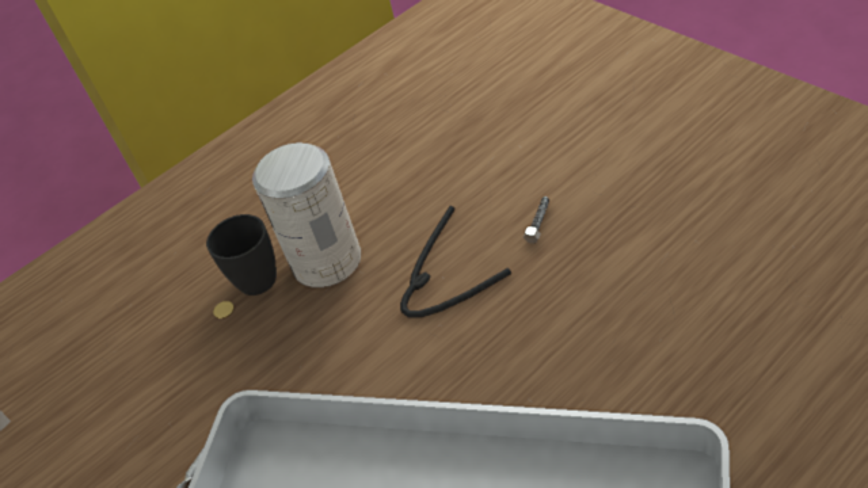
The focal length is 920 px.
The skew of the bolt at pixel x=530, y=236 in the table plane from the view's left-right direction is 69 degrees.
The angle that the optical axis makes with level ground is 46 degrees.
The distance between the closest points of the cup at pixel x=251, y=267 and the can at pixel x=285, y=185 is 0.7cm.
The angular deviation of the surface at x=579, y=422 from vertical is 2 degrees.
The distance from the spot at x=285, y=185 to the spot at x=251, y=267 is 9.6cm.
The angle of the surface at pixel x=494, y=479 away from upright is 90 degrees.
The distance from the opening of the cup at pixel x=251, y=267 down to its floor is 5.8cm.
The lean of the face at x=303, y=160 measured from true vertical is 90 degrees.
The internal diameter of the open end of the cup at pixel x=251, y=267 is 5.0cm.
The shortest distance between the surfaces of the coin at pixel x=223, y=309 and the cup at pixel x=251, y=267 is 1.3cm.
